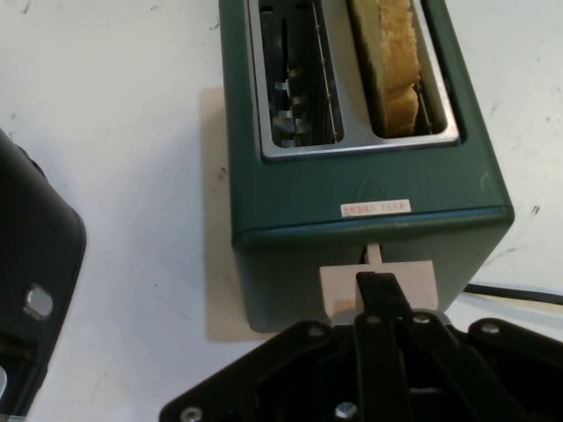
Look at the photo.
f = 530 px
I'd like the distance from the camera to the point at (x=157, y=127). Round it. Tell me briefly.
Estimated at 47 cm.
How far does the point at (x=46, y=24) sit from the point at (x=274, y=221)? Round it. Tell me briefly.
About 42 cm.
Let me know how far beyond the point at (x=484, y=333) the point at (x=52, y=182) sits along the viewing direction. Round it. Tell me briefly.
Close to 31 cm.
